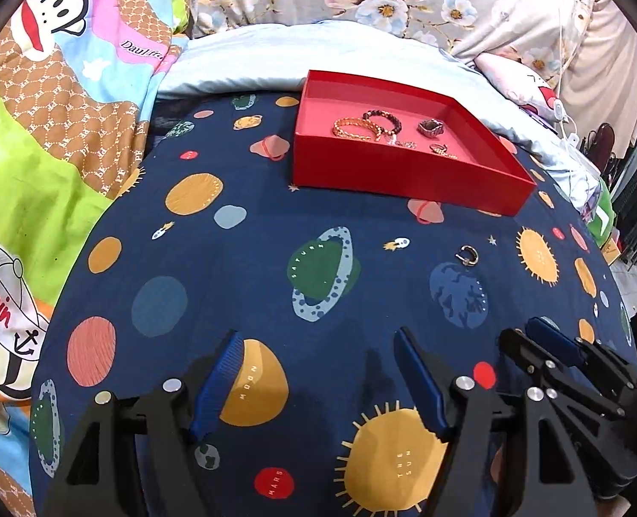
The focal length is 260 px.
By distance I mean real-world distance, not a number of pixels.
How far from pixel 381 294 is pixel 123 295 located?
17.2cm

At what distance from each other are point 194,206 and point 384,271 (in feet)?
0.510

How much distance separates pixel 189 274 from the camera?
0.156 metres

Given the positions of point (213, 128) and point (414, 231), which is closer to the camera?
point (414, 231)

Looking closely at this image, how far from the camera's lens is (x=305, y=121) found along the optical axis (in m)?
0.294

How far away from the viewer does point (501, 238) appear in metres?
0.208

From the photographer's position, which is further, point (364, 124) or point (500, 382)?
point (364, 124)

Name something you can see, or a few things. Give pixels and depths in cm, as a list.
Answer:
- red box [403,177]: 20.3 cm

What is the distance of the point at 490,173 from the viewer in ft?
0.618

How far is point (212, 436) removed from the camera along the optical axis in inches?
4.01

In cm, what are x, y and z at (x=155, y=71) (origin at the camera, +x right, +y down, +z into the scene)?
(-30.4, -35.1, 32.5)

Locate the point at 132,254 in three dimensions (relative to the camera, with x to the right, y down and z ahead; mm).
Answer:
(-138, -4, 160)

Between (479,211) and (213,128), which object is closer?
(479,211)

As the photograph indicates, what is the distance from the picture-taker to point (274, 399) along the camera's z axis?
119mm

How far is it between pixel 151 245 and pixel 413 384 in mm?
188

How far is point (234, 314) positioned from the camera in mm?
145

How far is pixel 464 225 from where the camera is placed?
212 mm

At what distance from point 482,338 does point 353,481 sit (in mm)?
123
